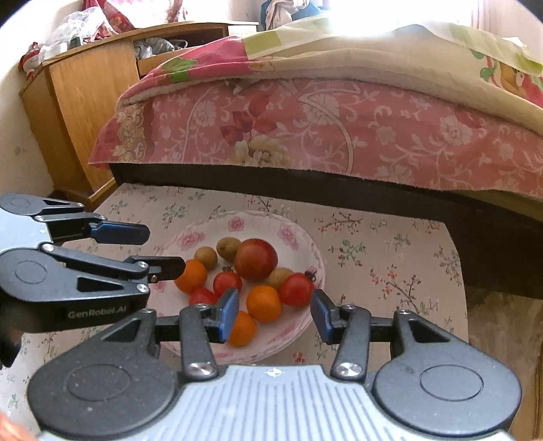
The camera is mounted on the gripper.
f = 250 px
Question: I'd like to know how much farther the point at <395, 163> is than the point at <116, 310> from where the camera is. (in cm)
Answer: 15.3 cm.

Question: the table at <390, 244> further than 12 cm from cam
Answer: Yes.

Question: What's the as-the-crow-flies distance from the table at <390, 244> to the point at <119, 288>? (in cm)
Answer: 27.4 cm.

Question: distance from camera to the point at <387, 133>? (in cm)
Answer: 25.0 cm.

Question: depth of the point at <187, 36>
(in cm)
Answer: 88.0 cm.

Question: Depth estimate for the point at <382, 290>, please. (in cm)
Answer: 23.8 cm.

